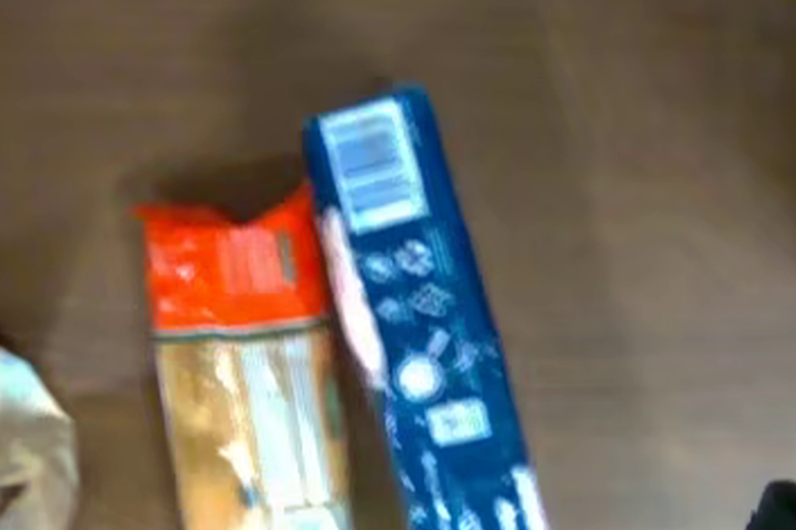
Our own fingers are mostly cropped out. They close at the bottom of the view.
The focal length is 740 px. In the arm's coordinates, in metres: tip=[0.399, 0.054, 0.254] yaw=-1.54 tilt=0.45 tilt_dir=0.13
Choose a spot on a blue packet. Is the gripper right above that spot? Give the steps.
Blue packet: at (416, 312)
Spot straight below the gripper: (413, 350)
Error right in the image ~ 0.000 m
Error up in the image ~ 0.015 m
Image right, in the arm's axes = (cos(yaw), sin(yaw)) = (cos(-1.54), sin(-1.54)) = (0.031, -1.000)
Image up, in the arm's axes = (-sin(yaw), cos(yaw)) = (1.000, 0.031)
Move = error right * image right + error up * image up = 0.000 * (0.031, -1.000) + 0.015 * (1.000, 0.031) = (0.015, 0.000) m
New position = tip + move = (0.399, 0.054) + (0.015, 0.000) = (0.414, 0.054) m
Distance to move = sqrt(0.015**2 + 0.000**2) = 0.015 m
Lined up (within 0.02 m)? 0.015 < 0.02, so yes
